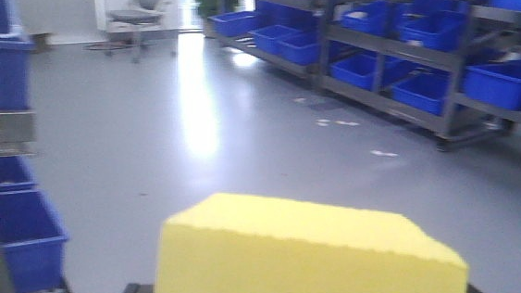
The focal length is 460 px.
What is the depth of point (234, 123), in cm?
318.4
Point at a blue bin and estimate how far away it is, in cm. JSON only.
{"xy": [40, 248], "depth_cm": 123.7}
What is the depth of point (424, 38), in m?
3.030
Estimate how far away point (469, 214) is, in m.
2.201
